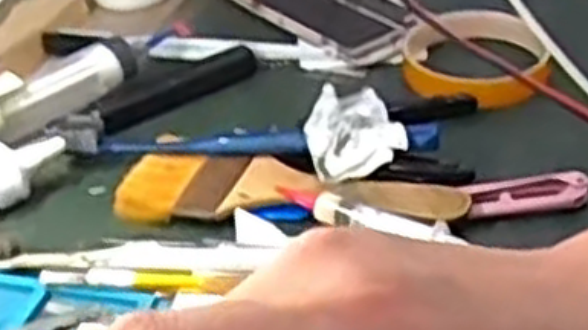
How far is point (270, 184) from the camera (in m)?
0.49
